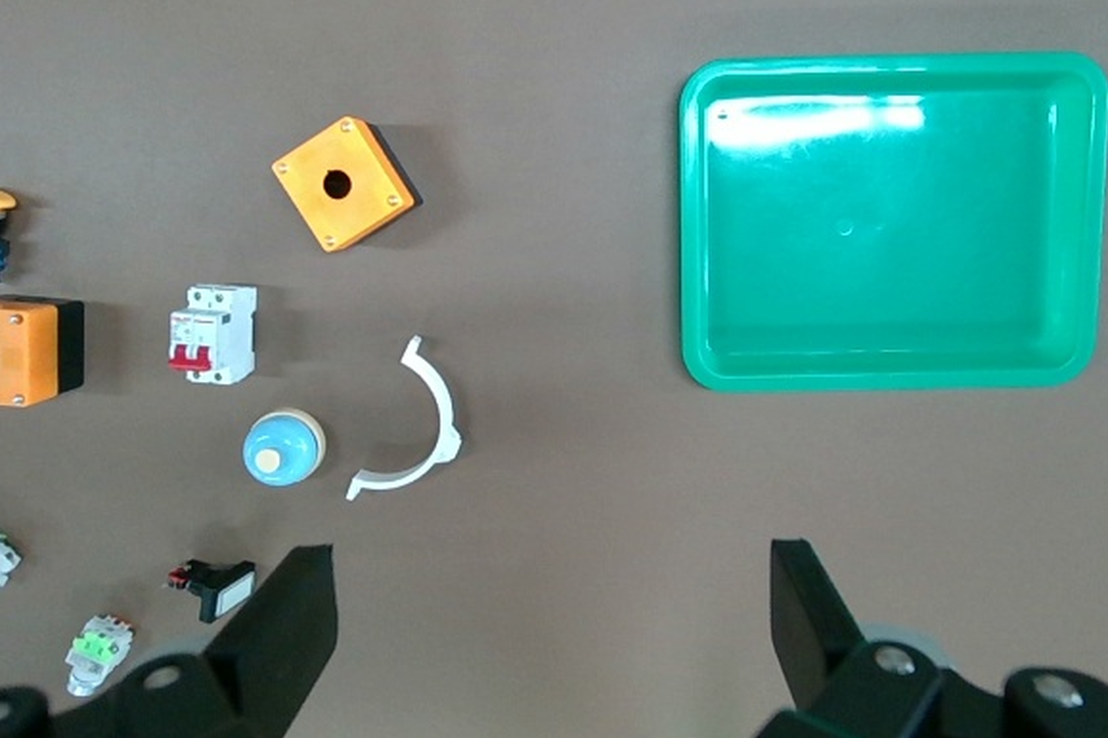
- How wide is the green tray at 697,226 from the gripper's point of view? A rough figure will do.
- 13 in.
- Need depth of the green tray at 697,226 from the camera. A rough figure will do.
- 23 in.
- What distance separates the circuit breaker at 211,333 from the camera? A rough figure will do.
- 22 in.
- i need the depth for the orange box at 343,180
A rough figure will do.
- 22 in.
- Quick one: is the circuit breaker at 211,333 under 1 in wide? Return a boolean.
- False
